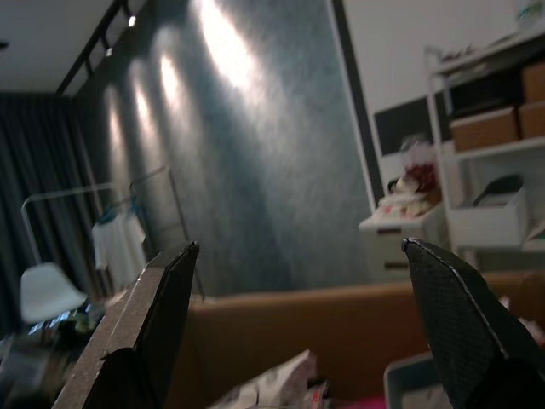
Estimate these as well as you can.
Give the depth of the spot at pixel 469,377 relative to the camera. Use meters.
Approximately 0.072 m.
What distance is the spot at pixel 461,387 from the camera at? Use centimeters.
Depth: 7.6 cm.
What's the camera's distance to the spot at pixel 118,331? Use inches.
2.7 in, roughly.
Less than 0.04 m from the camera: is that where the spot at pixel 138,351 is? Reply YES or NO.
NO
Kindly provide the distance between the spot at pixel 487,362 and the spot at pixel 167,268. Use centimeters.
Roughly 7.1 cm in a straight line.
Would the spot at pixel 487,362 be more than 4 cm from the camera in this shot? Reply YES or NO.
YES
